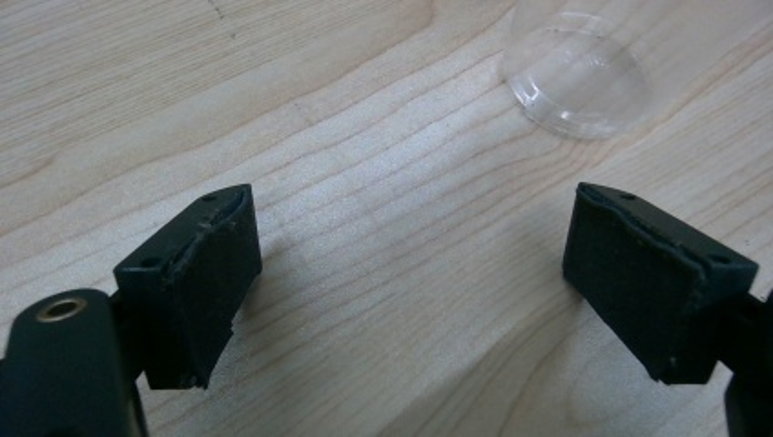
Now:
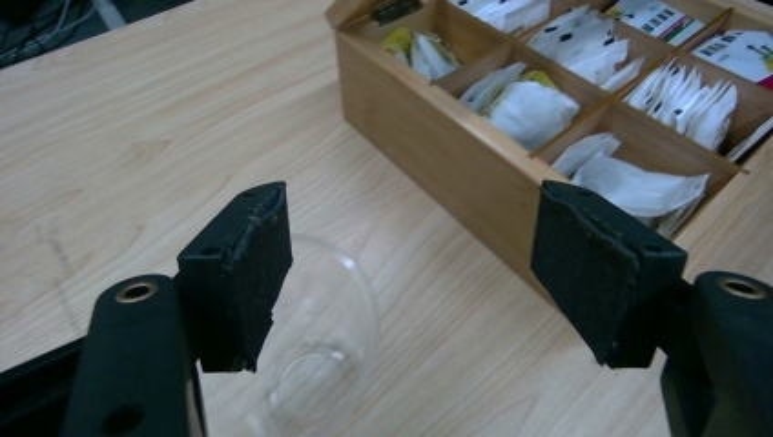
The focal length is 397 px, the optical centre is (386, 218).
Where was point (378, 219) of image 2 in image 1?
out of view
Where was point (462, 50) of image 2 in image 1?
out of view
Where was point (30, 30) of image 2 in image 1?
out of view
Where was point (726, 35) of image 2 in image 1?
out of view
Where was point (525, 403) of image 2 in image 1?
out of view
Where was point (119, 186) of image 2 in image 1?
out of view
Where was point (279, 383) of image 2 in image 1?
[521, 71]
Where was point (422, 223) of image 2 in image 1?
out of view
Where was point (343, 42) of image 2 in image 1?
out of view
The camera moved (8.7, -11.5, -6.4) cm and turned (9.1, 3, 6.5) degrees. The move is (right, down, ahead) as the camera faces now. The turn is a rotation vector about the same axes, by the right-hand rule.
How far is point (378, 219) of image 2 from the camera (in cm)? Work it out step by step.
Same point in image 1: out of view, so can't triangulate
Depth by eye ≈ 25.8 cm
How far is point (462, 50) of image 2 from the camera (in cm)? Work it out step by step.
Same point in image 1: out of view, so can't triangulate
Depth by eye ≈ 27.9 cm
